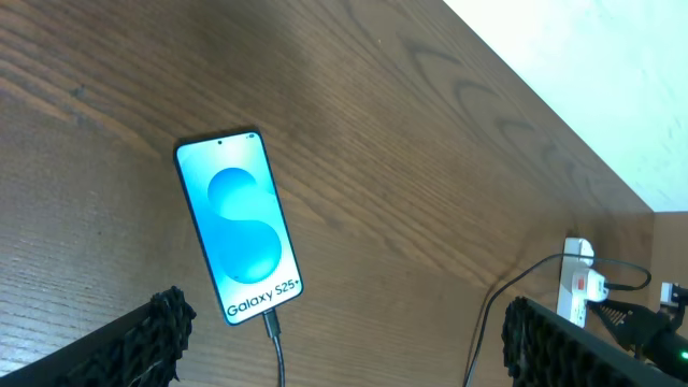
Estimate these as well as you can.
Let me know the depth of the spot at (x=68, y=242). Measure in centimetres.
About 24.2 cm.

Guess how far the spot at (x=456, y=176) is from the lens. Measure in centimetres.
About 47.5 cm.

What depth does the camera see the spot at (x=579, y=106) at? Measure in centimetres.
About 61.6 cm.

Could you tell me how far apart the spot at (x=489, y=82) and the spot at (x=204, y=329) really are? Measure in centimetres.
About 50.5 cm.

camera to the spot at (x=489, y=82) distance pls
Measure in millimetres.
About 534 mm.

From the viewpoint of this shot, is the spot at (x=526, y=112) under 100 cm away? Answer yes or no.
Yes.

